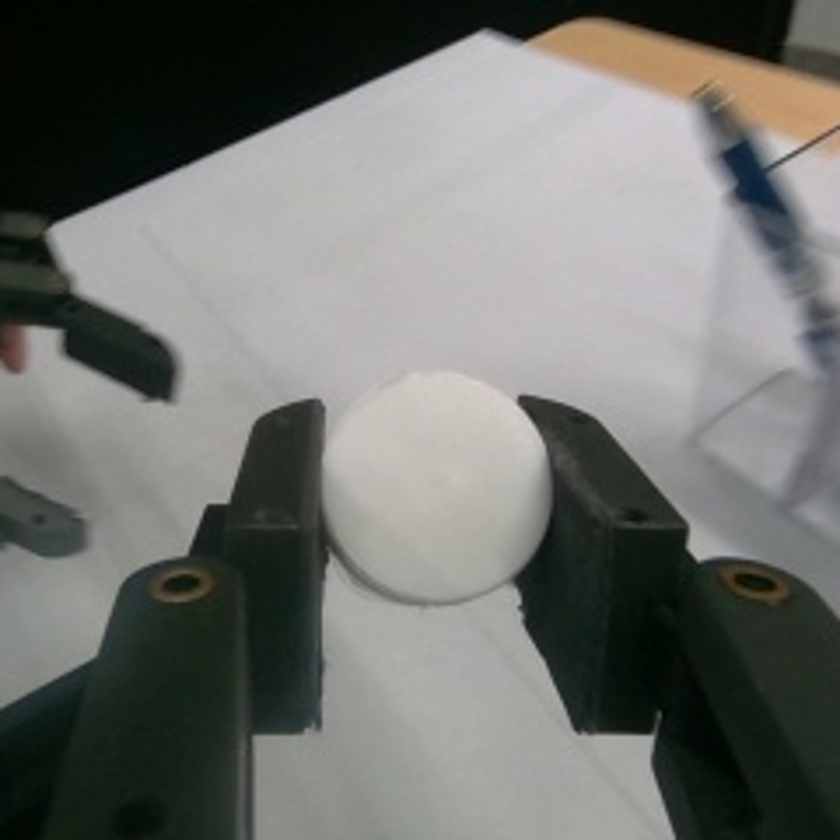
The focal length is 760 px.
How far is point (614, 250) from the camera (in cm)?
36.0
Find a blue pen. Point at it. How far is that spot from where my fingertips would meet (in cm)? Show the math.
Where the fingertips would meet: at (412, 463), depth ≈ 11.2 cm
Blue pen: at (771, 218), depth ≈ 19.6 cm
Ahead = object depth - fingertip depth = 19.6 - 11.2 = 8.4 cm
Right of the fingertips ≈ 10.0 cm
Down from the fingertips ≈ -5.8 cm
Straight-line distance = sqrt(ahead^2 + right^2 + down^2) = sqrt(8.4^2 + 10.0^2 + (-5.8)^2) = 14.3 cm
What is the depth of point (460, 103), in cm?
48.9
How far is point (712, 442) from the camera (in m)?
0.269
